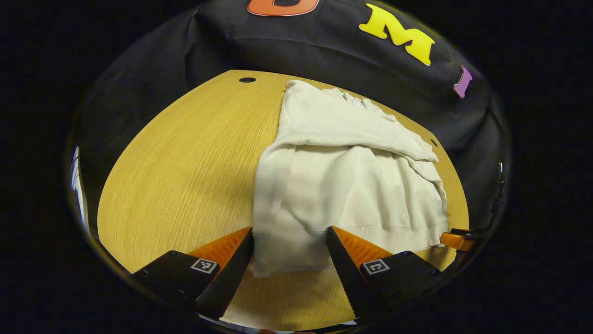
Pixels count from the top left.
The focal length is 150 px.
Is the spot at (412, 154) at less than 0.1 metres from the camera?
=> no
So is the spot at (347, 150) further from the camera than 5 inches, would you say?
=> yes
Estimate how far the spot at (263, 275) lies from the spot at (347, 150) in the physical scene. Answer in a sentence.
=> The actual distance between the spot at (347, 150) and the spot at (263, 275) is close to 211 millimetres.
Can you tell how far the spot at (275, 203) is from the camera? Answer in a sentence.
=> The z-distance from the camera to the spot at (275, 203) is 143 millimetres.
